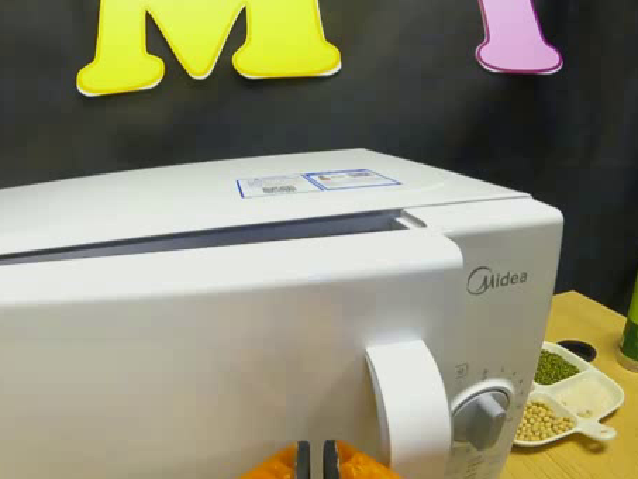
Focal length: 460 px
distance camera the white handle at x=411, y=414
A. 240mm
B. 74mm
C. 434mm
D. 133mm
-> D.
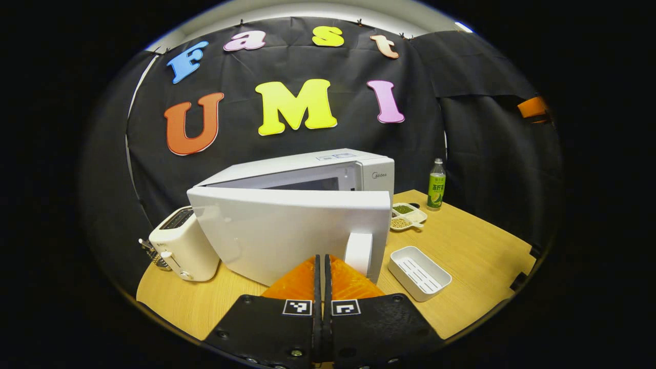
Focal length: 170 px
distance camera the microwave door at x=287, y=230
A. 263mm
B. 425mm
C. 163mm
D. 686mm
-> C.
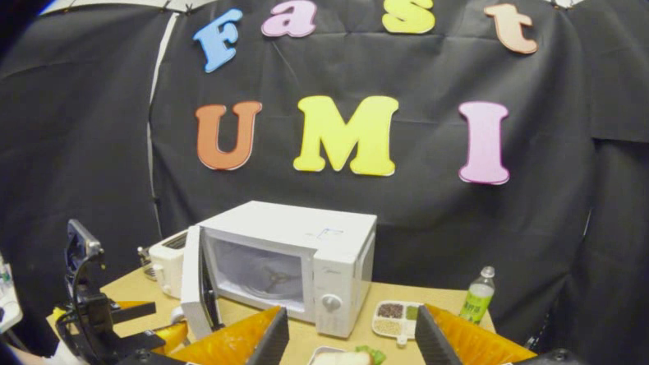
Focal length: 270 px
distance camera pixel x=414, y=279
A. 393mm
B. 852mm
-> B.
